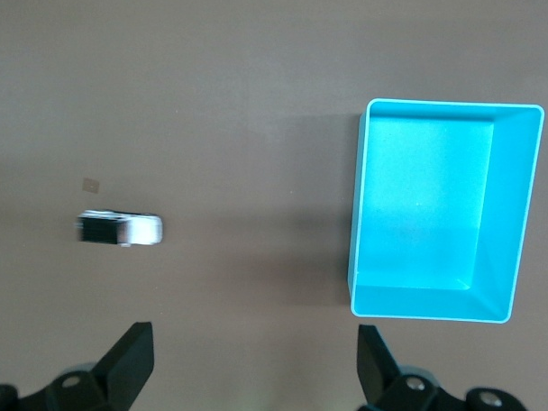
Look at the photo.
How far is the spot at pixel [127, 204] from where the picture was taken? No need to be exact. 62cm
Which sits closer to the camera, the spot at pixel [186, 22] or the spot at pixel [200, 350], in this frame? the spot at pixel [186, 22]
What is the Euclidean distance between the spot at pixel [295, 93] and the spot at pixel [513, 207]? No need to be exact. 38cm
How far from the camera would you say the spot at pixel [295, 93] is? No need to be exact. 58cm
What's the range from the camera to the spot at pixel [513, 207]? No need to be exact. 51cm
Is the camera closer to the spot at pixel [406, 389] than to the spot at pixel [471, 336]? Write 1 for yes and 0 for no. 1
